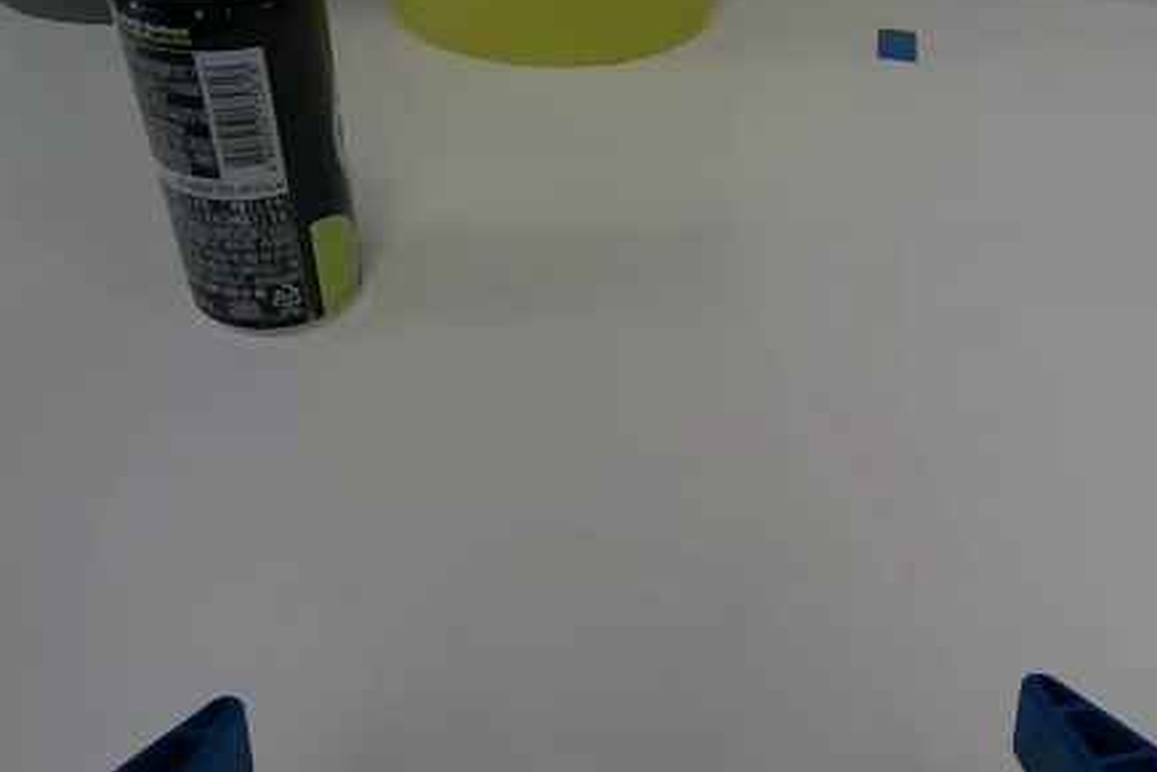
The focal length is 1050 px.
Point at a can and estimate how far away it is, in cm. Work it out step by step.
Pixel: (238, 134)
Edges: (146, 141), (336, 103)
Size in pixels = sqrt((336 - 146)^2 + (141 - 103)^2) = 194 px
Actual size: about 5.0 cm
Depth = focal length * actual size / size in pixels = 1050 * 5.0 / 194 = 27.1 cm
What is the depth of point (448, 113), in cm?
42.5
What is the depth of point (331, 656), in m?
0.227
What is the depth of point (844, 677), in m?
0.229
